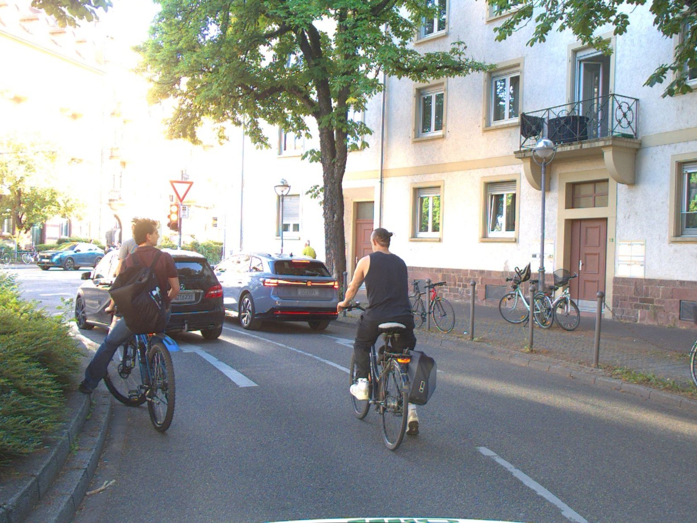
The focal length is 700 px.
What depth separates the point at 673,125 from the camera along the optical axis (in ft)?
49.3

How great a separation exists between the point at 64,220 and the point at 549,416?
189ft

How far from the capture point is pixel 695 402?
7.68 metres

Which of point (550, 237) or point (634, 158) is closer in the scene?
point (634, 158)

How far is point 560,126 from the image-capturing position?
16868 mm

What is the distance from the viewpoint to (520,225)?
19.1m

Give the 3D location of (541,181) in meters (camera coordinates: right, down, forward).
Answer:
(4.97, -1.95, 17.92)

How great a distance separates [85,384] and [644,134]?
13441 mm

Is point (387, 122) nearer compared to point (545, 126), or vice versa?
point (545, 126)

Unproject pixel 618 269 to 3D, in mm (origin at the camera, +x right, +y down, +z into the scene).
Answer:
(6330, 171, 16355)

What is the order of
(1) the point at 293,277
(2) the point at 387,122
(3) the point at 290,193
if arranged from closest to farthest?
(1) the point at 293,277 → (2) the point at 387,122 → (3) the point at 290,193

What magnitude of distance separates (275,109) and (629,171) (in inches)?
428

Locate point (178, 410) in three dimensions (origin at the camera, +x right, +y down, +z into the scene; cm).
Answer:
(-147, 123, 616)

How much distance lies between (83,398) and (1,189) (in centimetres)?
5092

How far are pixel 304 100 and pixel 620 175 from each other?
8958mm

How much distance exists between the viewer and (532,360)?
10.7 m

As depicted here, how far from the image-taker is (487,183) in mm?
20196

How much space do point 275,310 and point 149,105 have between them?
8201mm

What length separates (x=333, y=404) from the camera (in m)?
7.41

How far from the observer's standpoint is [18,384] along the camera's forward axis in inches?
191

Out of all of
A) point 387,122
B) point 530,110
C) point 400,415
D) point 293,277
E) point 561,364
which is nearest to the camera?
point 400,415

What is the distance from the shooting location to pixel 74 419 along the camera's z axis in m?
5.50
